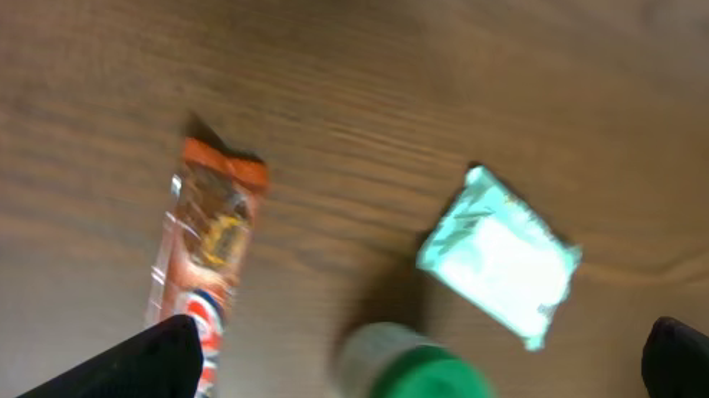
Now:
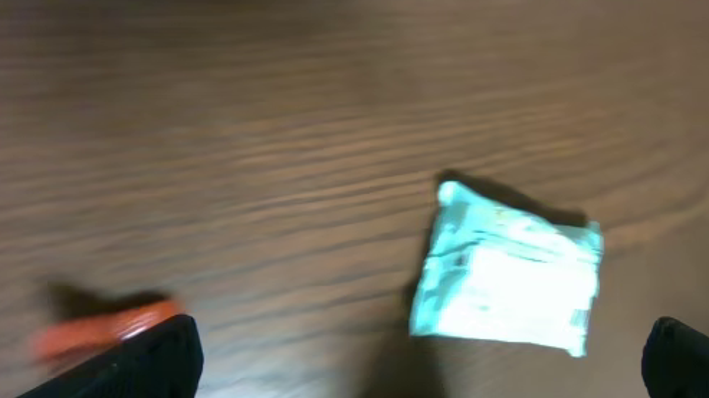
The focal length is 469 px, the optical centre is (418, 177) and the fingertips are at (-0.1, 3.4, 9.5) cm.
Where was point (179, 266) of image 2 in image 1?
[275, 146]
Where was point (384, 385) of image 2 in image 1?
[381, 301]
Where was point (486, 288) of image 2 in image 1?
[484, 252]
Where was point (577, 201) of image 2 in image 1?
[568, 229]
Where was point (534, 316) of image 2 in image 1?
[511, 292]
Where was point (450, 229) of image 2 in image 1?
[469, 200]
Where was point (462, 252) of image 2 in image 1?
[473, 218]
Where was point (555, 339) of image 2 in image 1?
[522, 320]
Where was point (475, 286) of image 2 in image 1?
[476, 247]
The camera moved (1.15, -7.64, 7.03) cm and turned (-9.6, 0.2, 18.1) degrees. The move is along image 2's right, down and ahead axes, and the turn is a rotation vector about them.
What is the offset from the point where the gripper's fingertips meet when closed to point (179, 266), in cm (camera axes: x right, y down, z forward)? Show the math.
Match in image 1: (275, 146)
Lens distortion: small
Without the rotation = (275, 146) rotated by (9.6, -0.2, -18.1) degrees = (256, 114)
Parallax in y = 114 - 266 = -152 px
Pixels from centre = 114 - 177 = -63 px
Depth = (focal length * move down - pixels from centre * move ahead) / parallax = (469 * (-7.64) - (-63) * 7.03) / (-152) = (-3583.16 - (-442.89)) / (-152) = -3140.27 / (-152) = 20.7 cm
Right of the camera: about -10.7 cm
Down from the camera: about 4.0 cm
From the fingertips = (right, down, depth) - fingertips = (-10.7, 4.0, 20.7) - (-0.1, 3.4, 9.5) = (-10.6, 0.6, 11.2) cm
Would closing now pinch that exact spot? no
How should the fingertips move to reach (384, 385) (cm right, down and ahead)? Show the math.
Match in image 1: (381, 301)
Lens distortion: small
Without the rotation = (381, 301) rotated by (9.6, -0.2, -18.1) degrees = (408, 226)
Parallax in y = 226 - 385 = -159 px
Pixels from centre = 226 - 177 = 49 px
Depth = (focal length * move down - pixels from centre * move ahead) / parallax = (469 * (-7.64) - 49 * 7.03) / (-159) = (-3583.16 - 344.47) / (-159) = -3927.63 / (-159) = 24.7 cm
Right of the camera = (x - centre x) * depth / focal length = (384 - 418) * 24.7 / 469 = -1.8 cm
Down from the camera = (y - centre y) * depth / focal length = (385 - 177) * 24.7 / 469 = 11.0 cm
From the fingertips = (right, down, depth) - fingertips = (-1.8, 11.0, 24.7) - (-0.1, 3.4, 9.5) = (-1.7, 7.6, 15.2) cm
Would closing now pinch that exact spot? no
